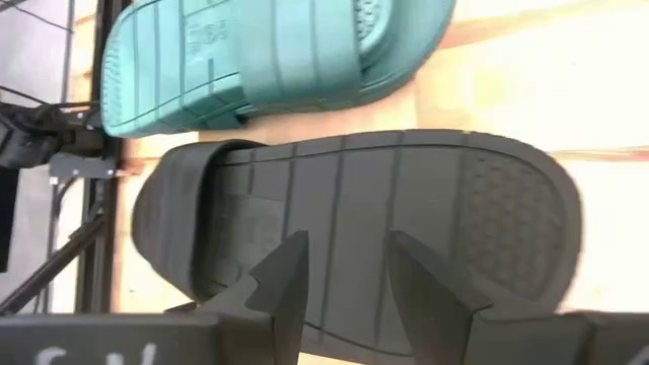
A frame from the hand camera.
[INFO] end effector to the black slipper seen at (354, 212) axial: 2 inches.
